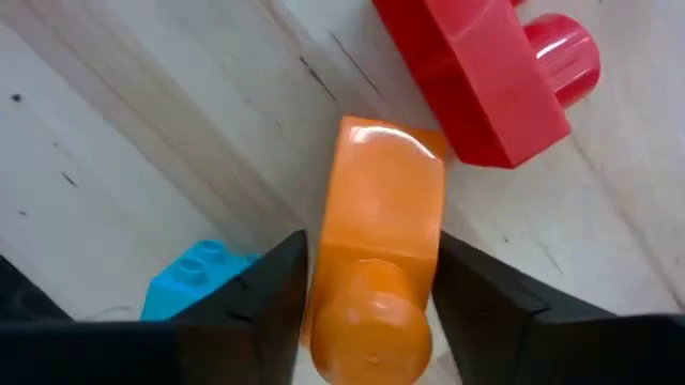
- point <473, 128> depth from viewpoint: 94mm
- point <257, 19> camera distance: 112mm
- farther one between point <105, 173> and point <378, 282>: point <105, 173>
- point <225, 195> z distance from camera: 125mm
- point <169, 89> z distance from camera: 118mm
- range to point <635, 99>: 113mm
